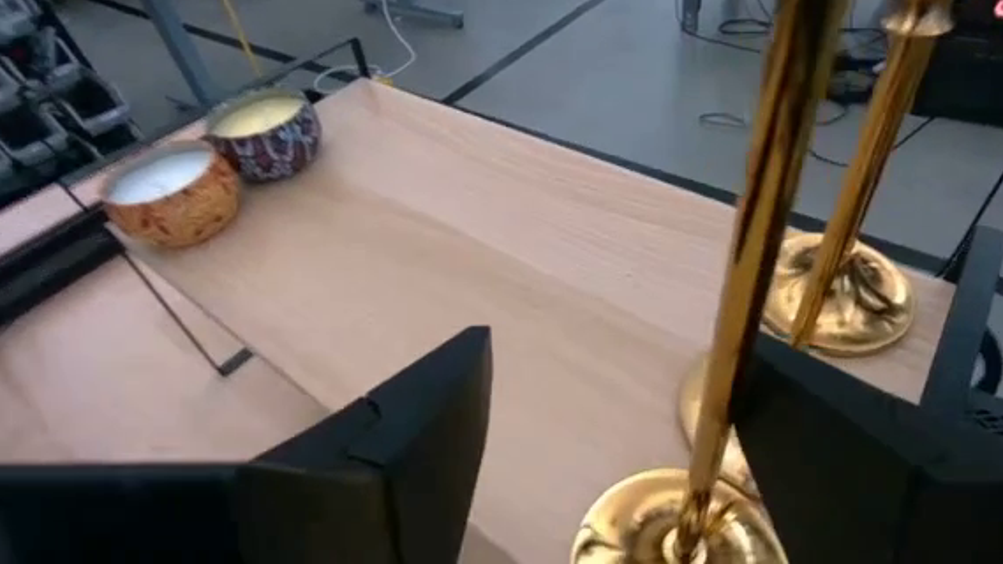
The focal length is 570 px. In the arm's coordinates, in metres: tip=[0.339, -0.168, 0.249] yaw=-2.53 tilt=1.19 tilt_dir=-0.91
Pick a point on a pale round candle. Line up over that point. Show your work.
Pale round candle: at (170, 173)
Where the gripper would land: (625, 546)
Offset right in the image ≈ -0.223 m
Offset up in the image ≈ 0.181 m
Image right, in the arm's axes = (cos(yaw), sin(yaw)) = (cos(-2.53), sin(-2.53)) = (-0.819, -0.574)
Image up, in the arm's axes = (-sin(yaw), cos(yaw)) = (0.574, -0.819)
Move = offset right × image right + offset up × image up = -0.223 × (-0.819, -0.574) + 0.181 × (0.574, -0.819) = (0.287, -0.020) m
New position = tip + move = (0.339, -0.168) + (0.287, -0.020) = (0.626, -0.188) m
Distance to move = √(0.287² + (-0.020)²) = 0.288 m
Lined up to begin with (within 0.02 m)? 0.288 ≥ 0.02, so no
